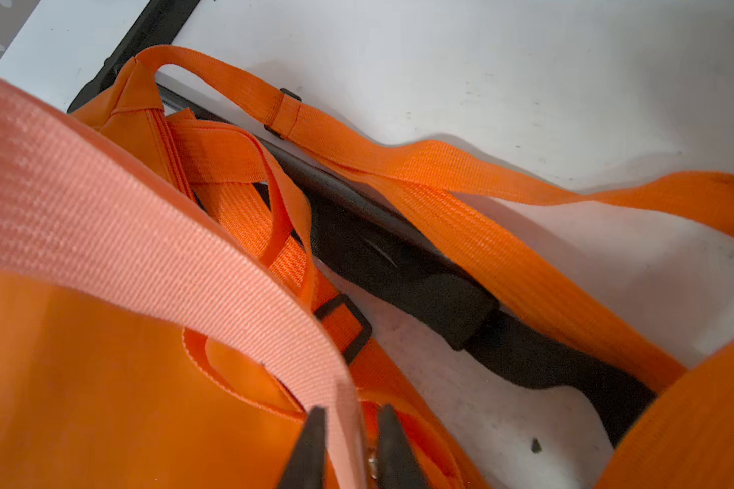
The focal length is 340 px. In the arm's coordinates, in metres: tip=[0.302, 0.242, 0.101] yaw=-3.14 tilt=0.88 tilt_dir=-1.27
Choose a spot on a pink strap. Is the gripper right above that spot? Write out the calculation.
Pink strap: pixel (79, 213)
Going straight down, the gripper lands at: (352, 423)
Error right in the image ~ -0.060 m
Error up in the image ~ 0.049 m
Image right, in the arm's axes = (cos(yaw), sin(yaw)) = (cos(-3.14), sin(-3.14)) = (-1.000, -0.002)
Image up, in the arm's axes = (-sin(yaw), cos(yaw)) = (0.002, -1.000)
Move = error right * image right + error up * image up = -0.060 * (-1.000, -0.002) + 0.049 * (0.002, -1.000) = (0.060, -0.049) m
Target = tip + move = (0.302, 0.242) + (0.060, -0.049) = (0.362, 0.193) m
Length of the move = sqrt(0.060**2 + (-0.049)**2) = 0.077 m
Lined up (within 0.02 m)? 0.077 >= 0.02, so no
